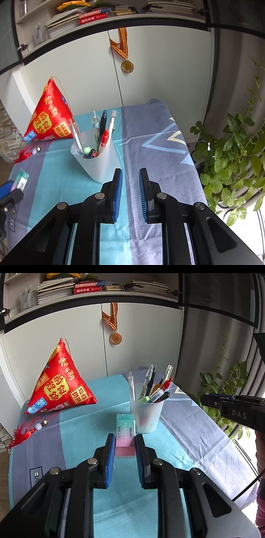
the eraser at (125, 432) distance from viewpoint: 0.123 m
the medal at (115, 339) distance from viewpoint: 0.567 m
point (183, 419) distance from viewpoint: 0.323 m
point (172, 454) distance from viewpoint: 0.248 m
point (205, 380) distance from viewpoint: 0.570 m
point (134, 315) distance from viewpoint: 0.531 m
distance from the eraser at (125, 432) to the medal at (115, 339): 0.579 m
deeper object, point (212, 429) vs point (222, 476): point (212, 429)
